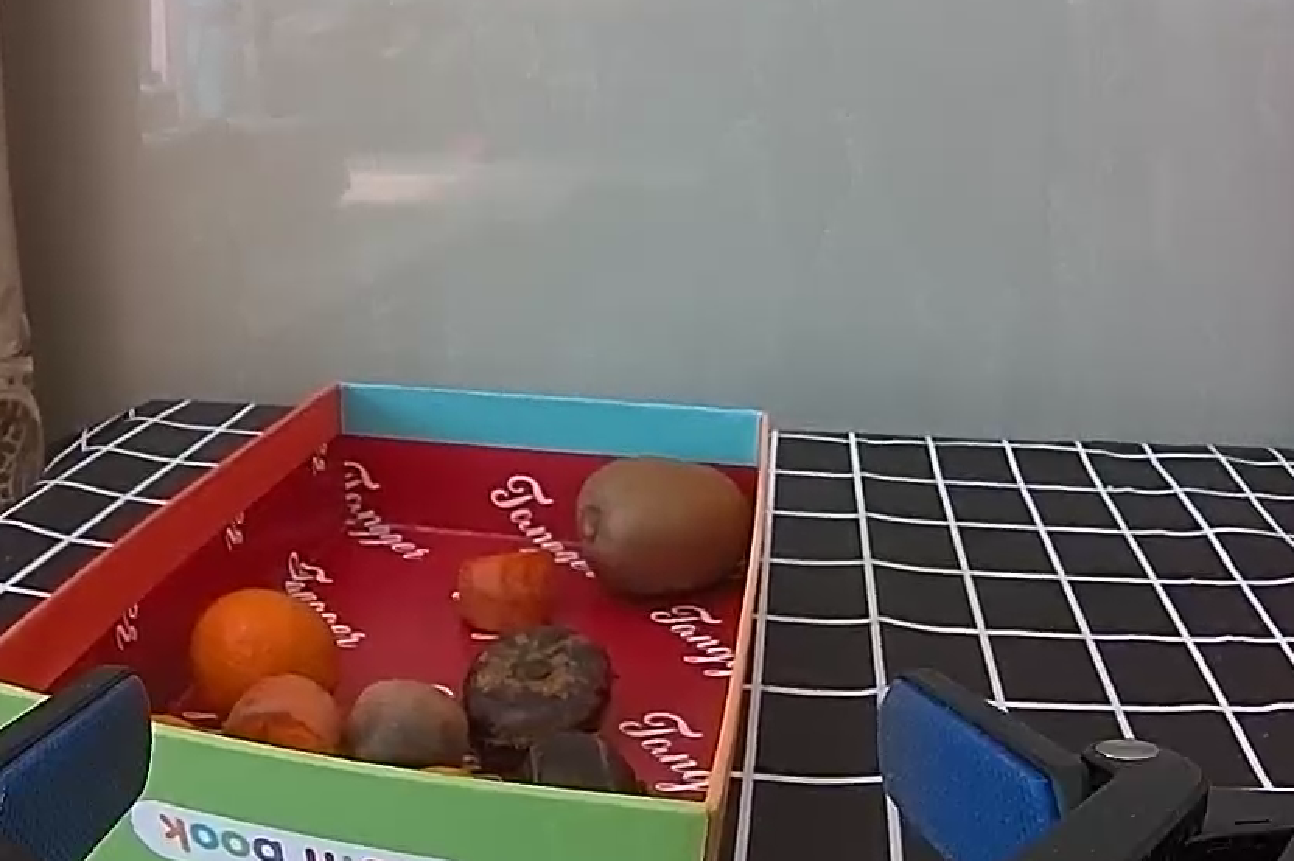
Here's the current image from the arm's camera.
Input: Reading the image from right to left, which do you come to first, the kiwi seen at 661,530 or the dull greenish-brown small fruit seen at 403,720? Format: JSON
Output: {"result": "the kiwi"}
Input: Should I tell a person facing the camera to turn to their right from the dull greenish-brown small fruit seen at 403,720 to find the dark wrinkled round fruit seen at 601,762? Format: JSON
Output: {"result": "no"}
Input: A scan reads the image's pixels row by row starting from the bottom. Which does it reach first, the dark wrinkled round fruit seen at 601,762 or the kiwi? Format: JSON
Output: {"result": "the dark wrinkled round fruit"}
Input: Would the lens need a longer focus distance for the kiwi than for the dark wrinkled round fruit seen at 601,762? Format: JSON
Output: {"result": "yes"}
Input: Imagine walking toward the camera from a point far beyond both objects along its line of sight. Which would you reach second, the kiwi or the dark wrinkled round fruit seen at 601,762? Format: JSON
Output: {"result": "the dark wrinkled round fruit"}
